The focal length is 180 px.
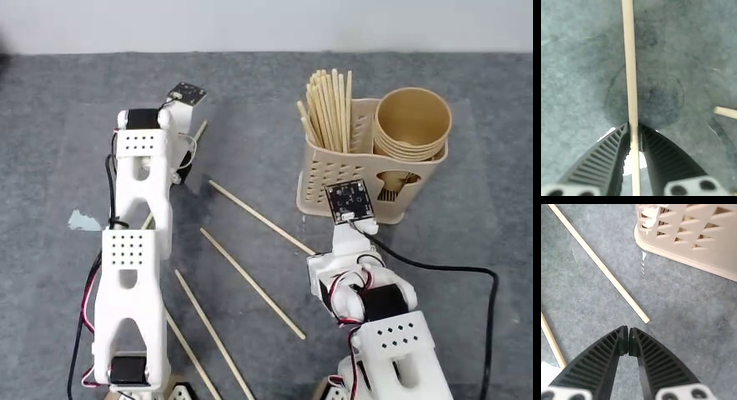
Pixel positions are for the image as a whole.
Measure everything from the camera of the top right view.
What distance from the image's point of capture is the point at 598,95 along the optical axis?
0.386 ft

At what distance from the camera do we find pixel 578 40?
0.351 feet

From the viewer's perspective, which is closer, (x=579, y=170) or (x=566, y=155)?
(x=579, y=170)

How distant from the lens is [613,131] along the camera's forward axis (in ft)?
0.370

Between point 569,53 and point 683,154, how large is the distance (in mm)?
85

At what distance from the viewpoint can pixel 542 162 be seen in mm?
138

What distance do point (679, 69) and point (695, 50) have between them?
1.4 cm

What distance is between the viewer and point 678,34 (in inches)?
4.03

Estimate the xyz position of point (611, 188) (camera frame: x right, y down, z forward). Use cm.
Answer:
(-1.2, 3.8, 7.8)

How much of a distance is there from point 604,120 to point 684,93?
55mm

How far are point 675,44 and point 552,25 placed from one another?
2.75 inches

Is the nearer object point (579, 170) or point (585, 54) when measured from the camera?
point (579, 170)

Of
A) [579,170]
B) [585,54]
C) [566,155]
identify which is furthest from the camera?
[566,155]

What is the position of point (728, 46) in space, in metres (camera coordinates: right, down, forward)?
(0.050, -0.029, 0.103)

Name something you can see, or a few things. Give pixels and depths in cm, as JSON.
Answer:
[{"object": "chopstick", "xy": [632, 81], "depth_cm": 11.2}]

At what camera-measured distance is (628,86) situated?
114 mm

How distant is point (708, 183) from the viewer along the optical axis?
7.3cm

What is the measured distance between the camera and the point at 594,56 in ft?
0.359
